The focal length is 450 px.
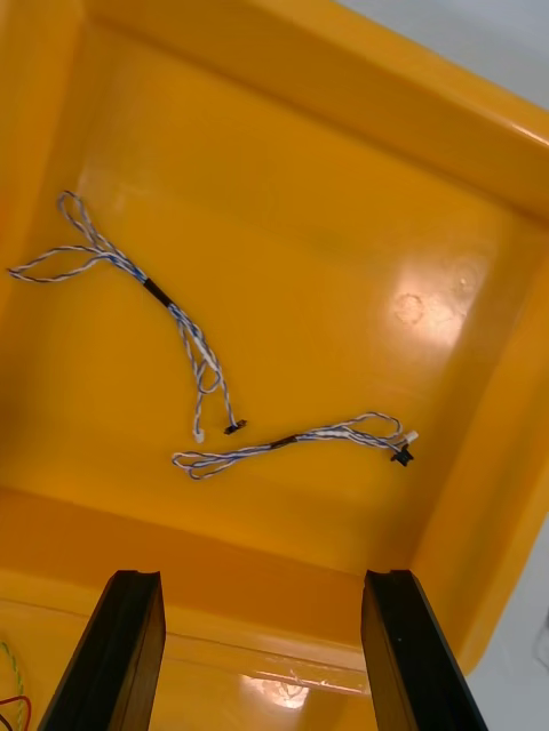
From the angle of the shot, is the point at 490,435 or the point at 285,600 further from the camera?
the point at 490,435

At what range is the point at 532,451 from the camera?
26.1cm

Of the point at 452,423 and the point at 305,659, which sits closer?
the point at 305,659

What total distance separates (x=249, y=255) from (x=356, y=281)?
6.8 cm

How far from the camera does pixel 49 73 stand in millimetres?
219

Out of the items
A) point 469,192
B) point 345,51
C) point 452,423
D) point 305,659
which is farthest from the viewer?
point 452,423

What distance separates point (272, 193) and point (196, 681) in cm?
33.0

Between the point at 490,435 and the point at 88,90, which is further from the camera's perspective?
the point at 490,435

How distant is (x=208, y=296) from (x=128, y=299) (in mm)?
46

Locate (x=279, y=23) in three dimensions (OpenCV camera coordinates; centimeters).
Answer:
(0.7, -15.4, 20.0)

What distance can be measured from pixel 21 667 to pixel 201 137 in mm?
350

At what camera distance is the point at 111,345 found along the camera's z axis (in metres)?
0.265

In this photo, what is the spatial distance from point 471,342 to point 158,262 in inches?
8.14

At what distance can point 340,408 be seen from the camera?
11.49 inches

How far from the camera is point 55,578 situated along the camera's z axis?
0.221 metres

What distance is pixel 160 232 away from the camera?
0.843ft

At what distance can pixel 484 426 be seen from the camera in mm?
304

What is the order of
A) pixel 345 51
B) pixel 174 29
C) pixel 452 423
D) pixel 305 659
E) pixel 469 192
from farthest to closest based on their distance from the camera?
pixel 452 423, pixel 469 192, pixel 305 659, pixel 174 29, pixel 345 51

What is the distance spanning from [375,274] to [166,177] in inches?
5.36

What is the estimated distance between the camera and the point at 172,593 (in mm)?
240

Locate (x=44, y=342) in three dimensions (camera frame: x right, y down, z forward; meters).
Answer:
(-0.127, -0.013, 0.259)

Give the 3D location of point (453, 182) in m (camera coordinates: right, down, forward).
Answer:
(0.116, -0.113, 0.277)

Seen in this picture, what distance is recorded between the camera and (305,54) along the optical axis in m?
0.214
